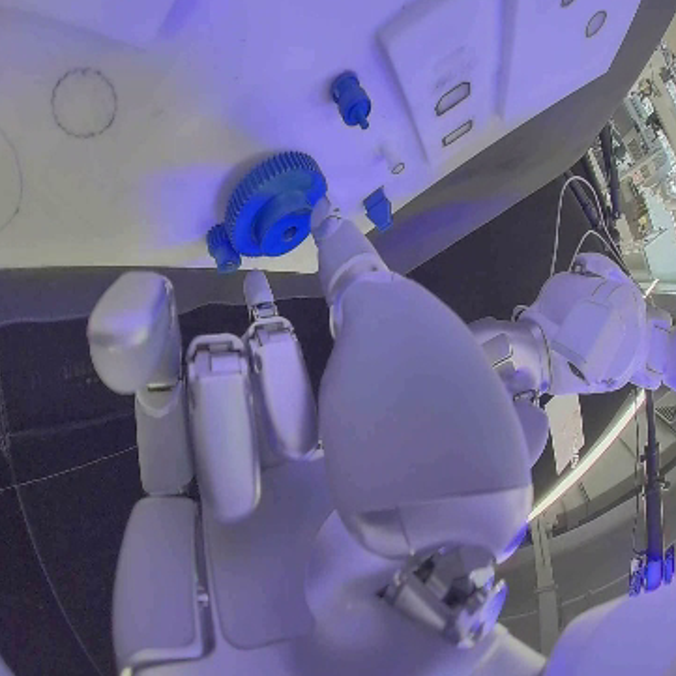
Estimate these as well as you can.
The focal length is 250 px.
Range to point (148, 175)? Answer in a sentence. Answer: Its depth is about 8.1 cm.
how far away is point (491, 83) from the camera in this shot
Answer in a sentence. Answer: The camera is 10.5 cm from point (491, 83).
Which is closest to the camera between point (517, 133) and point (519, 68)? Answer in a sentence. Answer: That's point (519, 68).
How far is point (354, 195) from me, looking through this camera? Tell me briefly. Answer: Around 18.2 cm.
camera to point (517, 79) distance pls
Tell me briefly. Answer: Maybe 10.1 cm.
